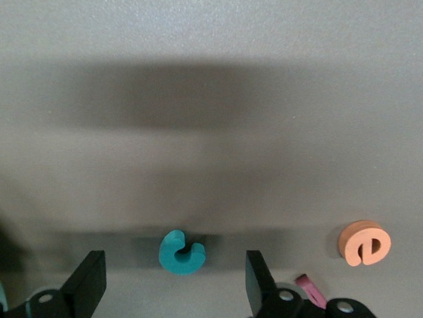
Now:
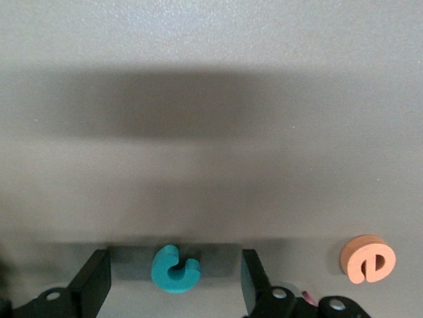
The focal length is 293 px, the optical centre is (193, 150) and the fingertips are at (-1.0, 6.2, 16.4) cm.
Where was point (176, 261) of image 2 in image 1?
[183, 245]
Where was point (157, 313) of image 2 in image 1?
[164, 295]
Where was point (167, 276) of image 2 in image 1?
[173, 259]
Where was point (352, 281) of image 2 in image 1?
[349, 264]
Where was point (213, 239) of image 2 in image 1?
[218, 225]
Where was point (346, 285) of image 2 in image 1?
[343, 267]
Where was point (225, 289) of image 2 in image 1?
[229, 272]
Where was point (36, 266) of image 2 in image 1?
[50, 250]
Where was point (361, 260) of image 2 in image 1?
[358, 244]
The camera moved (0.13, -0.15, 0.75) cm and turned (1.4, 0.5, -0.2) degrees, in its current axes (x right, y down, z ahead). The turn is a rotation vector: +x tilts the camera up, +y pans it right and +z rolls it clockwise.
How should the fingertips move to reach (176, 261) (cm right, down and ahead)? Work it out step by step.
In image 1: (183, 245)
Lens distortion: small
With the camera's turn undone = (183, 245) rotated by (-1.4, -0.5, 0.2) degrees = (180, 253)
Parallax in y = 253 - 261 = -8 px, too small to triangulate
Depth by eye ≈ 14.7 cm
Right of the camera = (x - centre x) × depth / focal length = (176 - 193) × 14.7 / 293 = -0.9 cm
Down from the camera = (y - centre y) × depth / focal length = (261 - 150) × 14.7 / 293 = 5.6 cm
Offset = (right, down, depth) - fingertips = (-0.9, 5.6, 14.7) - (-1.0, 6.2, 16.4) = (0.1, -0.6, -1.7) cm
Between the fingers? yes
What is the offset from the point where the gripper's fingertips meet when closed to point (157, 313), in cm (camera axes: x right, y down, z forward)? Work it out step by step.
In image 1: (164, 295)
Lens distortion: small
With the camera's turn undone = (164, 295) rotated by (-1.4, -0.5, 0.2) degrees = (161, 304)
Parallax in y = 304 - 313 = -9 px, too small to triangulate
Depth by eye ≈ 16.6 cm
Right of the camera = (x - centre x) × depth / focal length = (157 - 193) × 16.6 / 293 = -2.0 cm
Down from the camera = (y - centre y) × depth / focal length = (313 - 150) × 16.6 / 293 = 9.2 cm
Offset = (right, down, depth) - fingertips = (-2.0, 9.2, 16.6) - (-1.0, 6.2, 16.4) = (-1.0, 3.0, 0.2) cm
Between the fingers? no
